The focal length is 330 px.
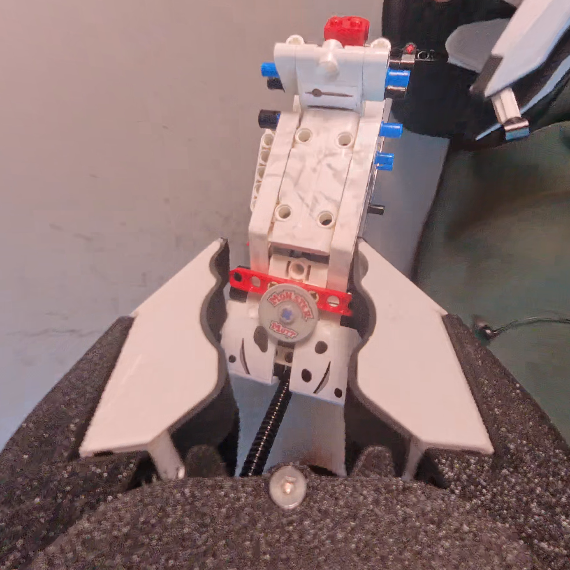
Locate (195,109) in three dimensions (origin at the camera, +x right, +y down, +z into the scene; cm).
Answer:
(-5.0, -9.8, 18.4)

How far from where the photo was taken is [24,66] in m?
0.139

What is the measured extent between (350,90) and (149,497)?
0.137 metres

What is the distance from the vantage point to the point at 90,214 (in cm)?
16.1

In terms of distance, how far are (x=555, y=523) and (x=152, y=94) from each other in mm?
211

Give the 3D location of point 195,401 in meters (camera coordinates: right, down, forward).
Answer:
(-0.018, 0.024, 0.070)

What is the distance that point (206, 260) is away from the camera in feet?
0.394

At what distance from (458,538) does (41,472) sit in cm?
6.8

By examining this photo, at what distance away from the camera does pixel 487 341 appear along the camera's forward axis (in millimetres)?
271

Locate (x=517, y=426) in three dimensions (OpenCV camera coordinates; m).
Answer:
(0.046, 0.028, 0.064)

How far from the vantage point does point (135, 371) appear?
78mm

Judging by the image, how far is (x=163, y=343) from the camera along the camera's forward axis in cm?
8.5

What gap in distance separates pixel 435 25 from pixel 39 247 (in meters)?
0.340

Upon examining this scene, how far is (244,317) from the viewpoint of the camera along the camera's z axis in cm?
13.4

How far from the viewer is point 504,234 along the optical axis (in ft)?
0.945

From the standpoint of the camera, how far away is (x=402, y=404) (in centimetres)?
6.9
